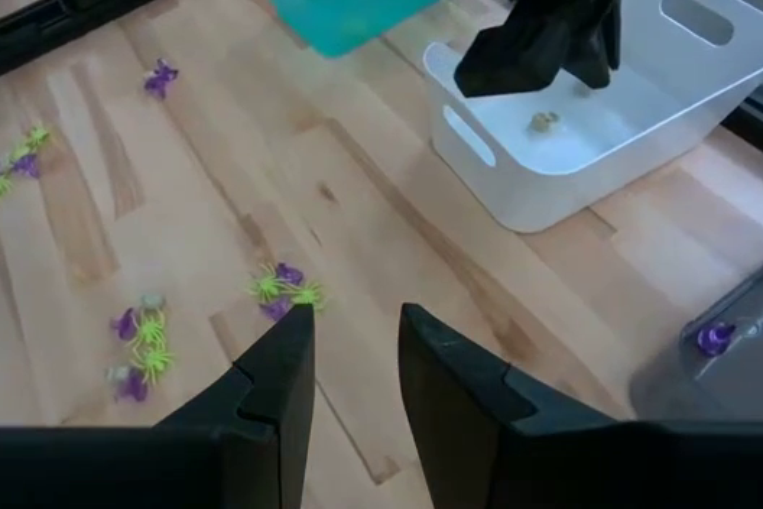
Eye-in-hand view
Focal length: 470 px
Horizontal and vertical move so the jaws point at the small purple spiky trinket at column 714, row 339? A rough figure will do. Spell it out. right: twenty-two centimetres, down: nine centimetres
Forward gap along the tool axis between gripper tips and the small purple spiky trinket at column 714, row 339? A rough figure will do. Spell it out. fifteen centimetres
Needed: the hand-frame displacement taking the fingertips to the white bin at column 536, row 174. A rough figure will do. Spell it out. right: eleven centimetres, up: zero centimetres, forward: seventeen centimetres
